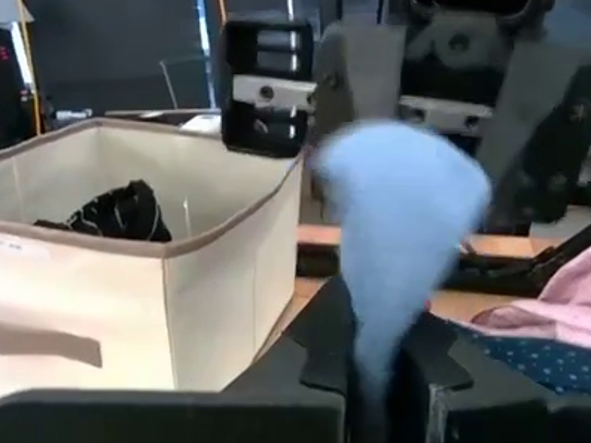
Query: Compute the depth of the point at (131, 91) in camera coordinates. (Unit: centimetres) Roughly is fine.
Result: Somewhere near 326 cm.
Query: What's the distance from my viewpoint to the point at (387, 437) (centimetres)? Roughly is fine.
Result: I'd estimate 8 cm.
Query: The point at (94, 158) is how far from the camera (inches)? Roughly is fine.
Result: Depth: 25 in.
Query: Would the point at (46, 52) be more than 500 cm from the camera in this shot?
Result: nope
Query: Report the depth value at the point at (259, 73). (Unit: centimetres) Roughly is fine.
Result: Somewhere near 19 cm.
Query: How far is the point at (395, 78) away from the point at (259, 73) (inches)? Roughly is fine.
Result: The distance is about 2 in.
